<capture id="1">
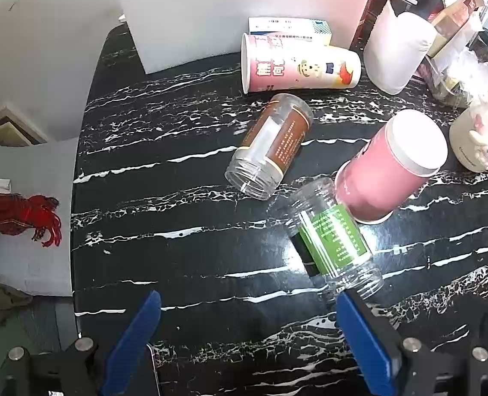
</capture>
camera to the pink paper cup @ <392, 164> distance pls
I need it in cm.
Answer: 19.9 cm
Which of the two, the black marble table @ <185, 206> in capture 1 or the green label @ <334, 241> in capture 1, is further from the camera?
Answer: the black marble table
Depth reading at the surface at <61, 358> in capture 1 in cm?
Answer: 6.1 cm
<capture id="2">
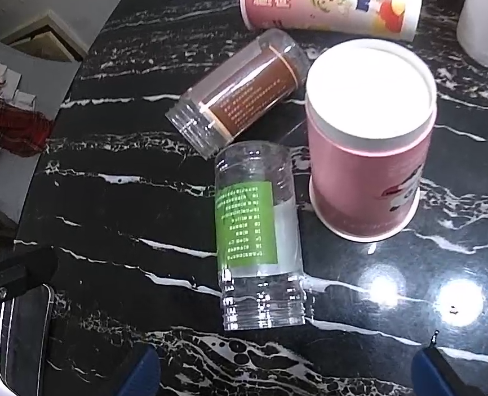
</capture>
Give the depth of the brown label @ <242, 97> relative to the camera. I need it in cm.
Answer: 26.9 cm
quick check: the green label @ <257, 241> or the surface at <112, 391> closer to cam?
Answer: the surface at <112, 391>
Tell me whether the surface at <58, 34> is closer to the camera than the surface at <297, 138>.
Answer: no
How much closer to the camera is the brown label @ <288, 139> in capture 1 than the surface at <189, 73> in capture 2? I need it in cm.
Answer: 8.4 cm
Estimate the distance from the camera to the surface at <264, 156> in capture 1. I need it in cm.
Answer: 26.8 cm
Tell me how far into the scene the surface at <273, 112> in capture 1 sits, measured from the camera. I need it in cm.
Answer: 28.6 cm
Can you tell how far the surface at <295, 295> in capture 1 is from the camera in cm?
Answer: 27.8 cm
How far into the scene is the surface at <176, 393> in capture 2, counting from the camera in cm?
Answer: 25.5 cm
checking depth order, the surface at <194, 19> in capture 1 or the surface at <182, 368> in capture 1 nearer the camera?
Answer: the surface at <182, 368> in capture 1
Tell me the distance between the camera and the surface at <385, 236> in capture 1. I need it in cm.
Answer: 29.4 cm
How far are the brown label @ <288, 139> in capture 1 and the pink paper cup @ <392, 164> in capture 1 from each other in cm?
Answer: 11.7 cm
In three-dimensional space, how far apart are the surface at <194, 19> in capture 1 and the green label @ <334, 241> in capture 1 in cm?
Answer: 35.3 cm
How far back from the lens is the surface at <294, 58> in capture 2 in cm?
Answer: 26.8 cm
